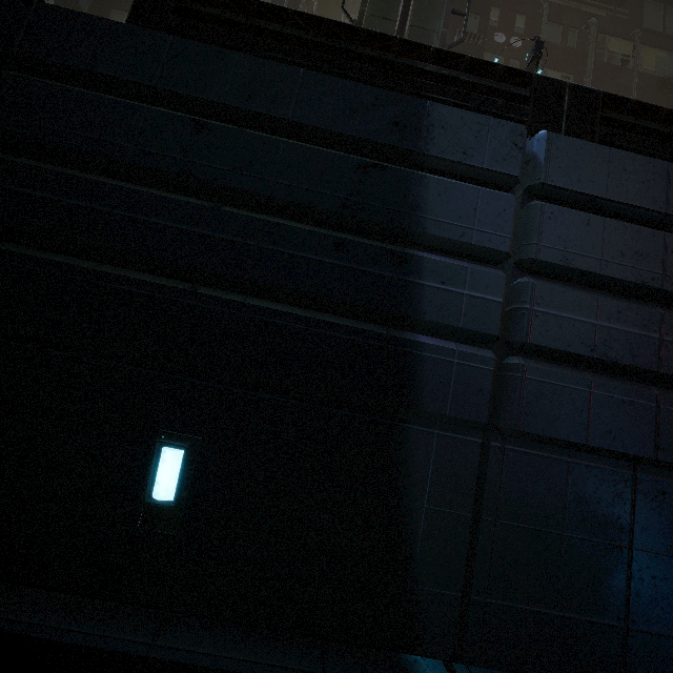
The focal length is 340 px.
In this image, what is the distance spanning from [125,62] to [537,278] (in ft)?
17.1

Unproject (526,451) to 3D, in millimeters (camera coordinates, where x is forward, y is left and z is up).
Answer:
(3605, -2034, -1234)

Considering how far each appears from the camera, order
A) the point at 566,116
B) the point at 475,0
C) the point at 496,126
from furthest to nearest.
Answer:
the point at 475,0 → the point at 566,116 → the point at 496,126

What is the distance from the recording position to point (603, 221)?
3865mm

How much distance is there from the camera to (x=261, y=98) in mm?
3760

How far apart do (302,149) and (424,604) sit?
4.85 meters

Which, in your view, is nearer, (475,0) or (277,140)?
(277,140)

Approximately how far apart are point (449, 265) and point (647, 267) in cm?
231

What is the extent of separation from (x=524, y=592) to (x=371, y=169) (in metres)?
4.69

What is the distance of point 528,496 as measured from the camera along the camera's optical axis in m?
3.53

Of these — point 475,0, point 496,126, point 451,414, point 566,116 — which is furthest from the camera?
point 475,0

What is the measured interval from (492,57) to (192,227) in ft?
72.8

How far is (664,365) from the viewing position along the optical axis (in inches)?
144

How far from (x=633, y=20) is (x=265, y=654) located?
31.2m

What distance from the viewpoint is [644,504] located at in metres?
3.62

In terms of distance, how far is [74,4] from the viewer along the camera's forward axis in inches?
595

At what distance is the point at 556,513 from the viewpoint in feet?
11.6

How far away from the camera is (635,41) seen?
59.7 ft

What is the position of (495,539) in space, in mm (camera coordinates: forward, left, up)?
(3441, -1629, -2081)

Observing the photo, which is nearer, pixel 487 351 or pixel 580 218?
pixel 487 351

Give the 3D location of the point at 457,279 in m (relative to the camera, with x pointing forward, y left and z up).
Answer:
(3.62, -1.30, 0.62)

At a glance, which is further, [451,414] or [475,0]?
[475,0]

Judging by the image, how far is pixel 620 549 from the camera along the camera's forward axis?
3.53 metres
